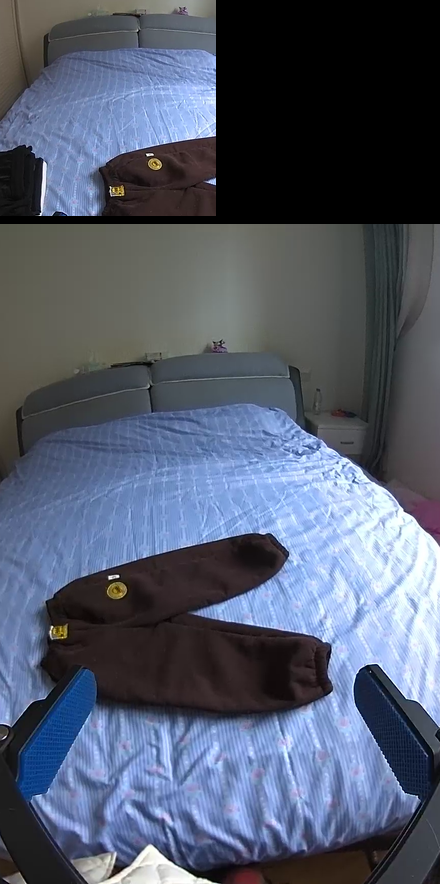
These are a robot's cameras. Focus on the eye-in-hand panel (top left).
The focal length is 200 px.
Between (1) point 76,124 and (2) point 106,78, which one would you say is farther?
(2) point 106,78

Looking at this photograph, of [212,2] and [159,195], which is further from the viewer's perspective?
[212,2]

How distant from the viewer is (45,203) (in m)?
0.549

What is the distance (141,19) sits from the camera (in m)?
1.939

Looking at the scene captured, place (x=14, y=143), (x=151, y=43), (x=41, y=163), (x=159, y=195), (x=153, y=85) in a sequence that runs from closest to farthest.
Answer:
(x=159, y=195)
(x=41, y=163)
(x=14, y=143)
(x=153, y=85)
(x=151, y=43)

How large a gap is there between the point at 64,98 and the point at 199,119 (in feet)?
2.447

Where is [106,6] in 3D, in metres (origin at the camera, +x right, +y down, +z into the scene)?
(-0.068, -1.132, 2.054)

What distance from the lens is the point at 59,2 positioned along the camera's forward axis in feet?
6.730

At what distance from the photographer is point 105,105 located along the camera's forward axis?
3.334 ft

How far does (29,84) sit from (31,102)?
1.465 metres

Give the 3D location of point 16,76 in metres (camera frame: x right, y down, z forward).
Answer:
(-1.118, -0.425, 2.266)

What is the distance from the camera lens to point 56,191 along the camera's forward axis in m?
0.585

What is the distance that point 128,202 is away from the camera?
0.492m

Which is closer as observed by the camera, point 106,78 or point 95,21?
point 106,78

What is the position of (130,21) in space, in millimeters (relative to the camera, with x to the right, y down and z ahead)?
(186, -893, 1922)

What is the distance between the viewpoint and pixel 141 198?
498mm

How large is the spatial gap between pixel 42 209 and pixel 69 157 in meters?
0.226

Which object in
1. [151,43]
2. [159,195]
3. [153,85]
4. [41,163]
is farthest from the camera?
[151,43]

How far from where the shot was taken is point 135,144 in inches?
28.66

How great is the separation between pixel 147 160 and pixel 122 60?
1.116m

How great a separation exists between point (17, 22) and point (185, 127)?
2293 millimetres

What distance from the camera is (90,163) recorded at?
0.670 metres

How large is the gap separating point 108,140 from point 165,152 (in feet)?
0.745
